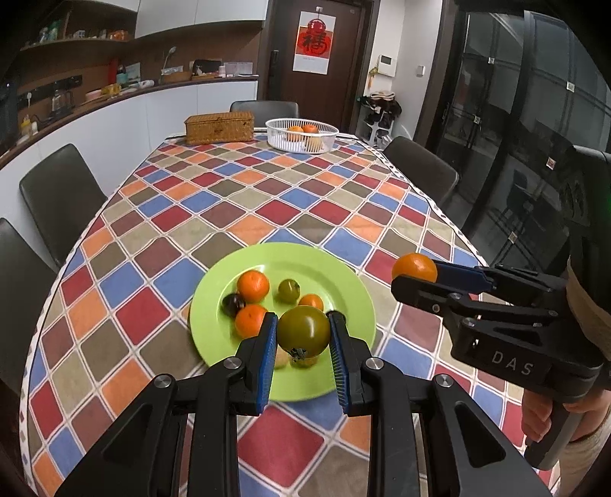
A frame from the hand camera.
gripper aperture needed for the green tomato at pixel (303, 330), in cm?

Something like 2.5 centimeters.

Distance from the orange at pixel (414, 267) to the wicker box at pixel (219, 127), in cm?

About 81.3 centimeters, straight-line.

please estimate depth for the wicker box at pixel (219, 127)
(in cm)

The wicker box at pixel (219, 127) sits about 69.5 centimeters away.

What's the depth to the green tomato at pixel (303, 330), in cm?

Depth: 10.4 centimeters.

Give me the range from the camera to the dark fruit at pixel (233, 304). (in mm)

Somewhere near 250 millimeters.

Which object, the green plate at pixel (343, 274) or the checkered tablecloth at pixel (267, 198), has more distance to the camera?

That's the checkered tablecloth.

